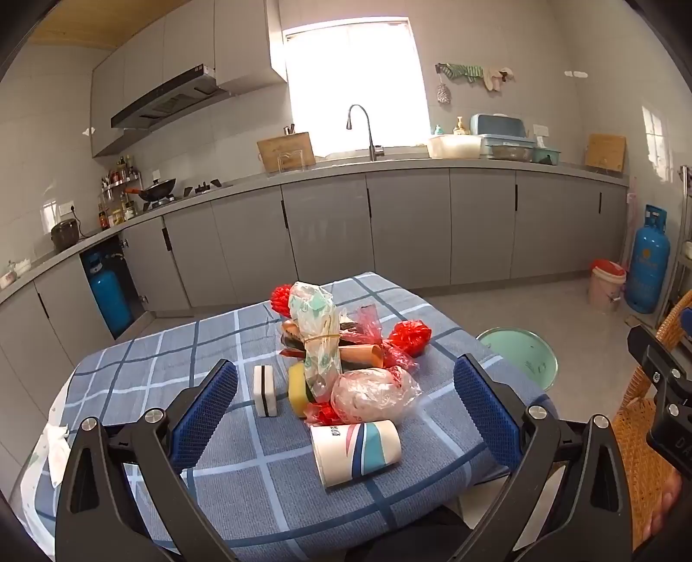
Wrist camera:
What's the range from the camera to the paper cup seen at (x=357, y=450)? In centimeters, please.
22.7 cm
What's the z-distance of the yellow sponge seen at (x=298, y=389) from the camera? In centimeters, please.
31.3 cm
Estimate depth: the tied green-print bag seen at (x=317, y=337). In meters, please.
0.332 m
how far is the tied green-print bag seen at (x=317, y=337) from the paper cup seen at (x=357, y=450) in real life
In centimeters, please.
15.0 cm
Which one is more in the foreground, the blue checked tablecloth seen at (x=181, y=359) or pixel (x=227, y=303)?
the blue checked tablecloth seen at (x=181, y=359)
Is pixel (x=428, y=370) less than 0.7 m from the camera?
yes
